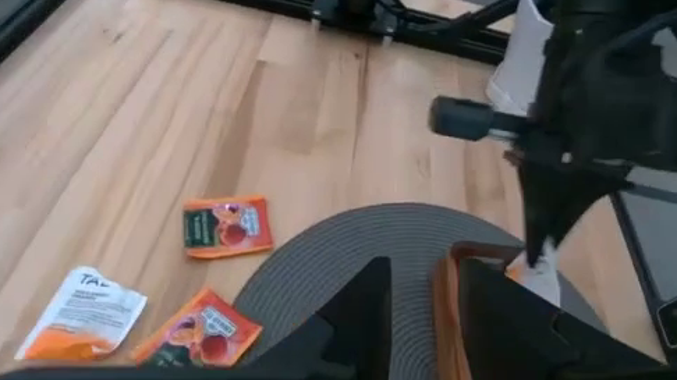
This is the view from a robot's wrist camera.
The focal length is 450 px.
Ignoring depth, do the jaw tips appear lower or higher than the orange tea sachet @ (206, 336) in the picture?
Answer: The jaw tips are higher in the picture.
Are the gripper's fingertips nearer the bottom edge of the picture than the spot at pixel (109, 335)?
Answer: No.
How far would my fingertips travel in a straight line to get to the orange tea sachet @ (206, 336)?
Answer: Something like 293 mm.
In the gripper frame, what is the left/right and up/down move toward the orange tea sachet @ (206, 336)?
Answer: Move 149 mm left and 161 mm down.
